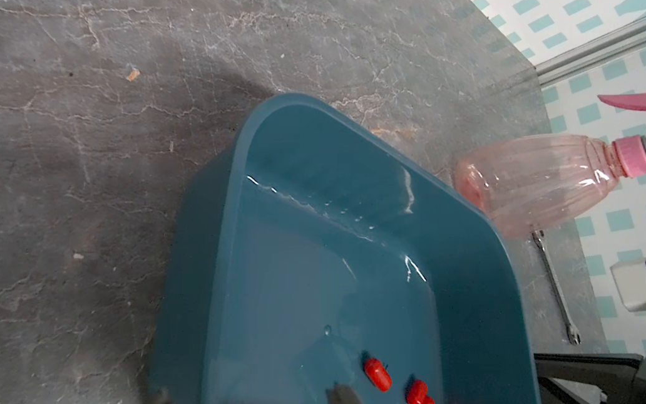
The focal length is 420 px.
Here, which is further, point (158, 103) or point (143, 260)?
point (158, 103)

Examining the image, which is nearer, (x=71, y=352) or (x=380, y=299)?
(x=71, y=352)

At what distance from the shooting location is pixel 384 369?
271 mm

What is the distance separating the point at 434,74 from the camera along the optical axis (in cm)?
47.4

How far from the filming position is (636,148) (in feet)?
1.235

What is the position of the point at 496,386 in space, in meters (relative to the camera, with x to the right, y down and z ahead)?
(0.106, 0.110, 0.302)

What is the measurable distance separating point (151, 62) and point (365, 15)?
24.4 cm

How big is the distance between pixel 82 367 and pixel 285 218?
0.130 metres

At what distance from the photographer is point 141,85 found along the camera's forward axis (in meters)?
0.196

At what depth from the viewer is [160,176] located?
19.4cm

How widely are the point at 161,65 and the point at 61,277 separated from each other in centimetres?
11.4

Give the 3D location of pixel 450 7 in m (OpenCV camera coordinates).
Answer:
(0.157, -0.236, 0.568)

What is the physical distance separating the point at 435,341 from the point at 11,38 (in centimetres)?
31.7

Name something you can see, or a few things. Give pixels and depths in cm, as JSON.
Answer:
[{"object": "slim metal spanner", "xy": [555, 281], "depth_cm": 57.2}]

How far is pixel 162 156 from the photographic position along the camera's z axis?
19.7cm

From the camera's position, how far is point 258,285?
0.220 meters

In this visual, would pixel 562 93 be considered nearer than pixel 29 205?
No

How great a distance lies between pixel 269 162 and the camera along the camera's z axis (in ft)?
0.736
